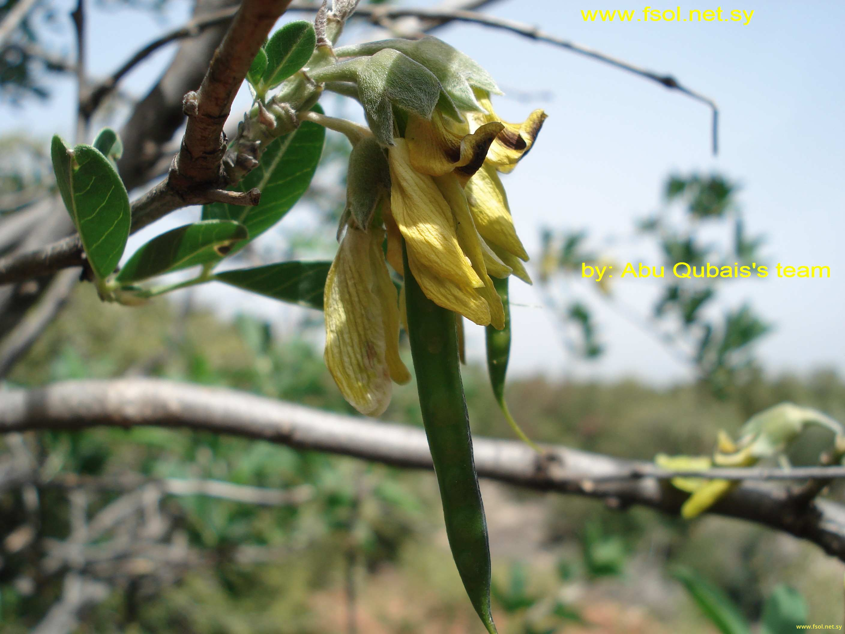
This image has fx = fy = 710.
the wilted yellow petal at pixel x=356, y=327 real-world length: 0.019 m
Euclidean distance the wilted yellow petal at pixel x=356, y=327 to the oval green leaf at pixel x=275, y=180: 0.031 m
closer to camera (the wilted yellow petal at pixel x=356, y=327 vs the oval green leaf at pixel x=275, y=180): the wilted yellow petal
